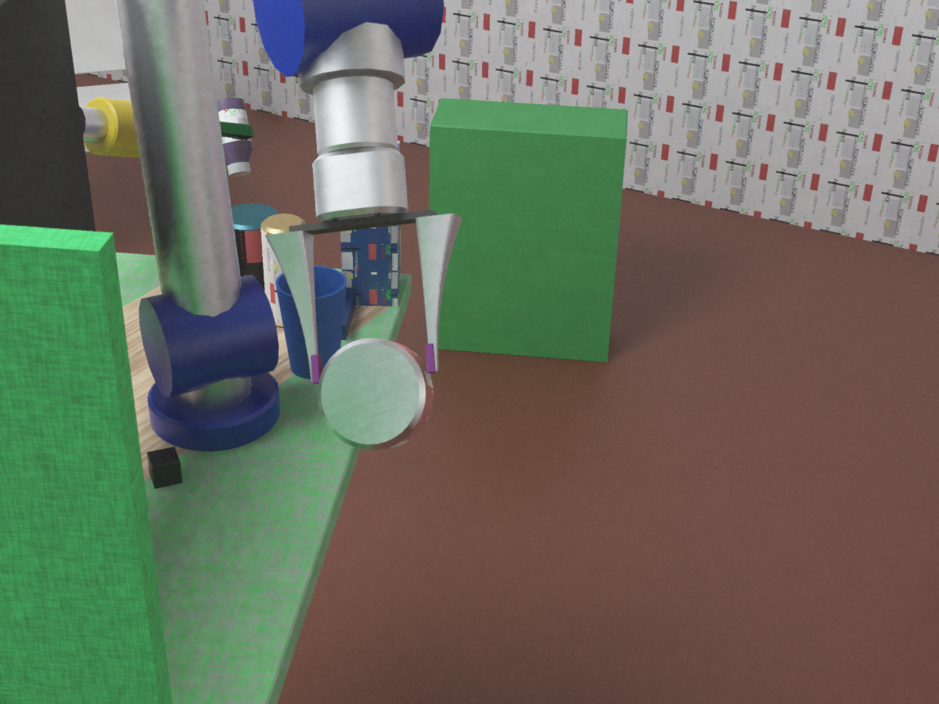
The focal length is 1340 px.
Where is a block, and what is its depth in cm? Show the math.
Pixel: (164, 467)
Opposite edges: (161, 449), (168, 485)
Span in pixels = √((168 − 161)² + (485 − 449)²) = 37 px
Physical span ≈ 3.7 cm
Depth = focal length × physical span / span in pixels = 1340 × 3.7 / 37 = 134.0 cm
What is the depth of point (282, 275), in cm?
153.3
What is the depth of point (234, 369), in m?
1.408
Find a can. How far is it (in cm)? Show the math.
Pixel: (375, 393)
Opposite edges: (318, 393), (433, 393)
Span in pixels = 433 − 318 = 115 px
Physical span ≈ 8.8 cm
Depth = focal length × physical span / span in pixels = 1340 × 8.8 / 115 = 102.5 cm
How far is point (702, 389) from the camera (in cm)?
329.7
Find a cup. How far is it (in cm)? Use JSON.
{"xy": [325, 318], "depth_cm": 151.0}
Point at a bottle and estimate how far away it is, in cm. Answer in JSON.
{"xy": [232, 145], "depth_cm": 181.5}
